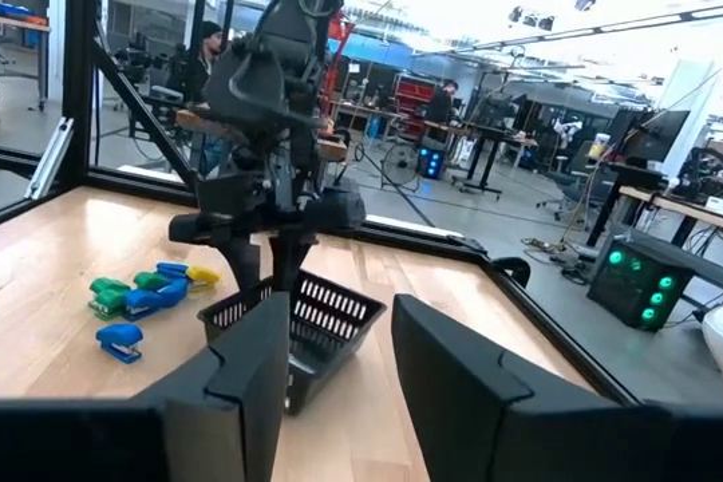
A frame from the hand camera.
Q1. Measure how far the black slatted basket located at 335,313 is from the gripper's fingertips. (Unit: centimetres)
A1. around 34.4 cm

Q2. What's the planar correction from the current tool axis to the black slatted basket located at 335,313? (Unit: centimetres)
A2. right by 2.0 cm, down by 17.3 cm

